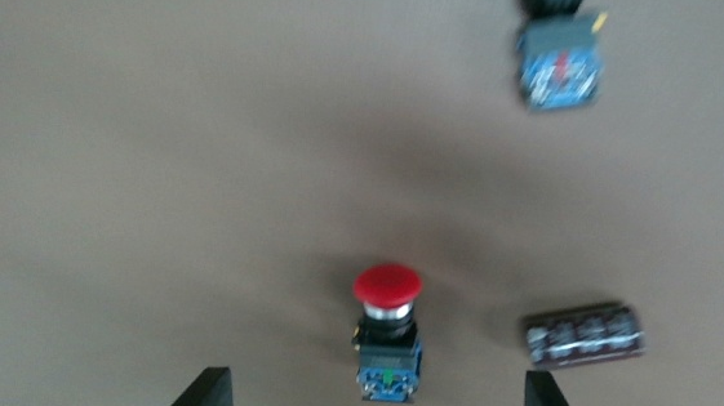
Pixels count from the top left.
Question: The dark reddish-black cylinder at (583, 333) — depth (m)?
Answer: Close to 0.280 m.

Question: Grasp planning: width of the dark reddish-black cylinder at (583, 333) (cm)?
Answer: I'd put it at 3.1 cm.

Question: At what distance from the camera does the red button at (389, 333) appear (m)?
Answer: That's 0.281 m.

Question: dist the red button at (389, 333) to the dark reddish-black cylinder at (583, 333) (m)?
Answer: 0.110 m

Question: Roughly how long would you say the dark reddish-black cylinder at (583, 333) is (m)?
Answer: Looks like 0.064 m.

